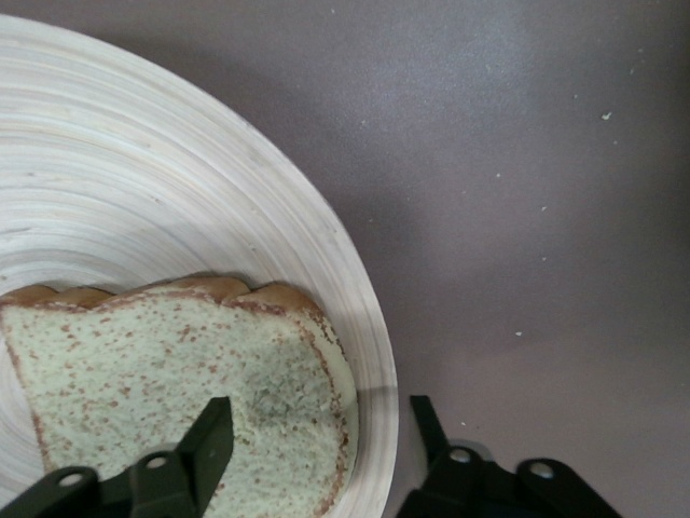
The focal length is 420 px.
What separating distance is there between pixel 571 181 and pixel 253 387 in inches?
6.63

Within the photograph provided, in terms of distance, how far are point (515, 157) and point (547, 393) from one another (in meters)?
0.12

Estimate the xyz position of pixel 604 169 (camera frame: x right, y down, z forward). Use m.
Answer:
(0.119, -0.042, 0.192)

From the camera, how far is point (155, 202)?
16.4 cm

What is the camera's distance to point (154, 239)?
0.564 ft

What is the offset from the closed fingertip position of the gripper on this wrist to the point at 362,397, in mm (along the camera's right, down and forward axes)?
(17, -5, 2)

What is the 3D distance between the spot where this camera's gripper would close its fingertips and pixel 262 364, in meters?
0.03

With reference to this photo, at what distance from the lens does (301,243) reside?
156 millimetres

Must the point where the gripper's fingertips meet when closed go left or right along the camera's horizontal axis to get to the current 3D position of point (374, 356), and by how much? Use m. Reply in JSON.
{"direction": "right", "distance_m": 0.021}

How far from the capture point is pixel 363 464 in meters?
0.17

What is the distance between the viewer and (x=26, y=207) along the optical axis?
16.9 cm

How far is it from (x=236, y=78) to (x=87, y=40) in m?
0.06

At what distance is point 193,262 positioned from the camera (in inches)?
6.86

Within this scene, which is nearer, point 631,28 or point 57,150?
point 57,150

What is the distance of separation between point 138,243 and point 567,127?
0.20m

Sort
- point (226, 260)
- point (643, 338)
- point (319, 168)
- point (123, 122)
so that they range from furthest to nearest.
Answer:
point (643, 338), point (319, 168), point (226, 260), point (123, 122)

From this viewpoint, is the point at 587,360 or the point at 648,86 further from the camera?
the point at 587,360

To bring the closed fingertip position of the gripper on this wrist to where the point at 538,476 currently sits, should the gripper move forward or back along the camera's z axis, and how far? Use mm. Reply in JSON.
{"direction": "back", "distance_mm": 64}

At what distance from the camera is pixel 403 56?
0.590 ft

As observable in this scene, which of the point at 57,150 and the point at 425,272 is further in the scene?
the point at 425,272

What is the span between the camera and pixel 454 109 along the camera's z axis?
0.607 ft

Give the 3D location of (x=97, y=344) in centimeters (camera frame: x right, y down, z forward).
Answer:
(-10.3, 3.5, 17.1)

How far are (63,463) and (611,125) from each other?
29.0 centimetres

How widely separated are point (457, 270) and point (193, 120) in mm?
133

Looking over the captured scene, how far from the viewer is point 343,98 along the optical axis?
7.21 inches

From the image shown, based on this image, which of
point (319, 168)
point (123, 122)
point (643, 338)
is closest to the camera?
point (123, 122)

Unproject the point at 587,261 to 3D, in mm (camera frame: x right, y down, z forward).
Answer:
(117, 0, 202)
